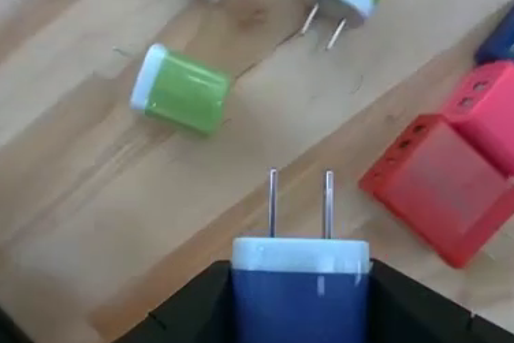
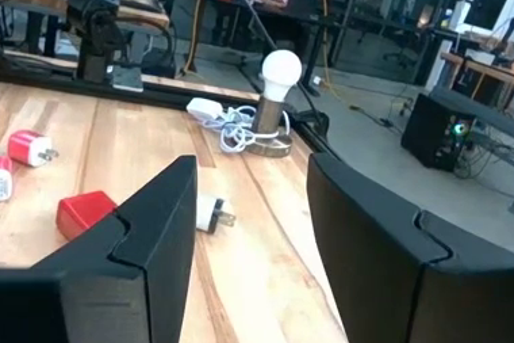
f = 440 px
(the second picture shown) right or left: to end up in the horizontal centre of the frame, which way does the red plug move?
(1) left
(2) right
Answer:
(2)
